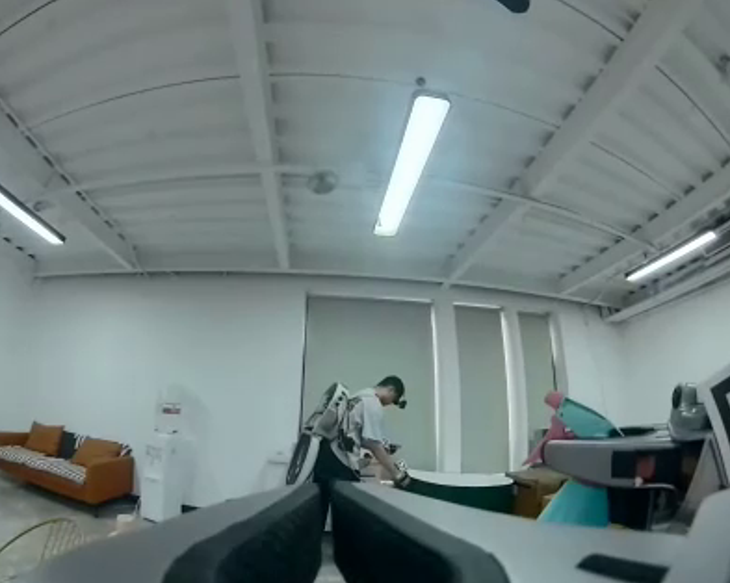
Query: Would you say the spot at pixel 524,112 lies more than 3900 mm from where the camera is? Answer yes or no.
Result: No
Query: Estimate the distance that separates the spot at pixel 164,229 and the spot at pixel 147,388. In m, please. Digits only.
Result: 1.696
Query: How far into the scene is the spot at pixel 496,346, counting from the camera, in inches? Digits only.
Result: 132.9
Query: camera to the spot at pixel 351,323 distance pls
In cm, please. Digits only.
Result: 314.1
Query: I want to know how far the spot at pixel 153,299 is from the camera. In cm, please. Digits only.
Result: 265.7
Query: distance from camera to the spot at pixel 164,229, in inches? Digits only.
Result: 94.0
